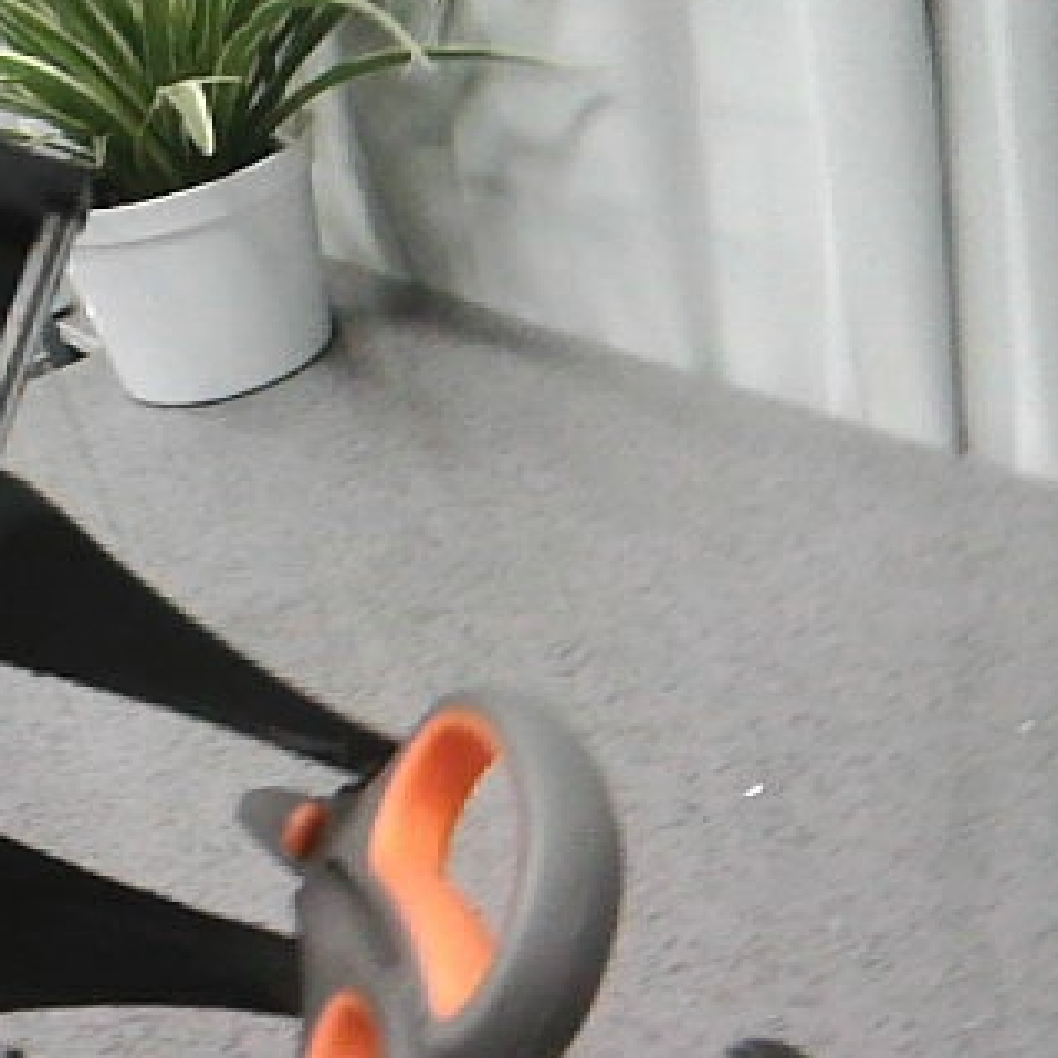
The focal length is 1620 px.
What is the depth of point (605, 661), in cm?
68.6
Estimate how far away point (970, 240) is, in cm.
67.5
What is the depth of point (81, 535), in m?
0.220
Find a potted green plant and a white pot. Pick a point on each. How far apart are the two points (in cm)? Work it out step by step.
Potted green plant: pixel (177, 84), depth ≈ 88.3 cm
White pot: pixel (200, 283), depth ≈ 97.0 cm
Difference in the image plane ≈ 8.2 cm
Depth difference = 97.0 - 88.3 = 8.7 cm
Straight-line distance = √(difference in the image plane² + depth difference²) = √(8.2² + 8.7²) = 12.0 cm
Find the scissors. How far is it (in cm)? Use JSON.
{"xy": [436, 1003], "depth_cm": 17.2}
